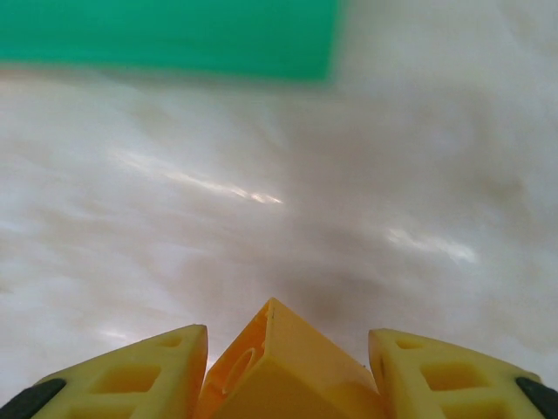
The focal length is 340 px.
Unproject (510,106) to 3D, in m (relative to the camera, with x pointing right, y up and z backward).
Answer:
(0.080, 0.037, -0.118)

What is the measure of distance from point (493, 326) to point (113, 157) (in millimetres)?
159

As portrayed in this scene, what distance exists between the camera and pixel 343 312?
0.432 ft

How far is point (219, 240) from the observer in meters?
0.135

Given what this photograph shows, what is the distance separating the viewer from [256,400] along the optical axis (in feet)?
0.243

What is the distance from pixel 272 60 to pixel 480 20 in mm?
78

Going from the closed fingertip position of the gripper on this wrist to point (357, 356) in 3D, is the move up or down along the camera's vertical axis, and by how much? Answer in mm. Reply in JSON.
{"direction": "down", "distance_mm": 20}

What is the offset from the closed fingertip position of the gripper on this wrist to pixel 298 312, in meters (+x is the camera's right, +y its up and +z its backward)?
(0.007, -0.003, -0.040)

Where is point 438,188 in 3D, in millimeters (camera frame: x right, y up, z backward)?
(58, 9, -123)

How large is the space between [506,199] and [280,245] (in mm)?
83

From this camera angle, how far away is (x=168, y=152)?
0.134 meters

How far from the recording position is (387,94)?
0.401ft

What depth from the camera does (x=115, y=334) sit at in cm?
14.4

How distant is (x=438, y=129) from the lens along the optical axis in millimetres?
121

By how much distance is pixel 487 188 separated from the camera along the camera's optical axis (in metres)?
0.121

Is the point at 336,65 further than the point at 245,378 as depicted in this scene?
Yes

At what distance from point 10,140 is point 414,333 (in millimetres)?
180

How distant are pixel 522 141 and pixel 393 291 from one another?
70 millimetres

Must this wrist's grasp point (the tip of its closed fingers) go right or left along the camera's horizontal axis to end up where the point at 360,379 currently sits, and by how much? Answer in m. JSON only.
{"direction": "right", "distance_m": 0.021}

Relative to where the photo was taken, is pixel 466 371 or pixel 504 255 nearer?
pixel 466 371

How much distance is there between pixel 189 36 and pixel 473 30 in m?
0.096

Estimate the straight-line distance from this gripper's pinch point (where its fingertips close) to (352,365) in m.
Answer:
0.022

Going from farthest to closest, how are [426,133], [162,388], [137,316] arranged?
[137,316]
[426,133]
[162,388]

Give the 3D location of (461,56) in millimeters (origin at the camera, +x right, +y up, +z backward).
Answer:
(63, 55, -118)

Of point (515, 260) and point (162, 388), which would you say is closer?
point (162, 388)

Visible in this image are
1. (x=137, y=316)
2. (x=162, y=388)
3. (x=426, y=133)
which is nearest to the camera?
(x=162, y=388)

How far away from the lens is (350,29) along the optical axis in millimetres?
121
